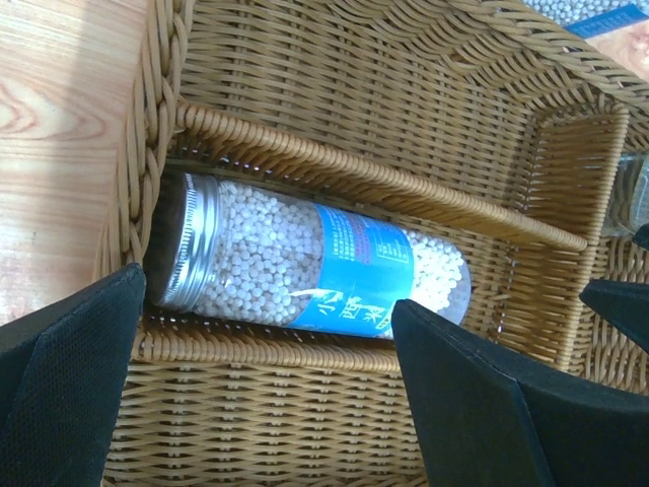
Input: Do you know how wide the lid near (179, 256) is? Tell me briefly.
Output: Width-wise, the lid near (179, 256) comes in at 0.9in.
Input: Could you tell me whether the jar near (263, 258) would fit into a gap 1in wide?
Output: No
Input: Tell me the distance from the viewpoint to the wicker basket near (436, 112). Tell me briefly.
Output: Along the camera's viewing axis, the wicker basket near (436, 112) is 10.8in out.
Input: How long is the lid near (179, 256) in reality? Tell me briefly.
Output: The maximum extent of the lid near (179, 256) is roughly 2.0in.
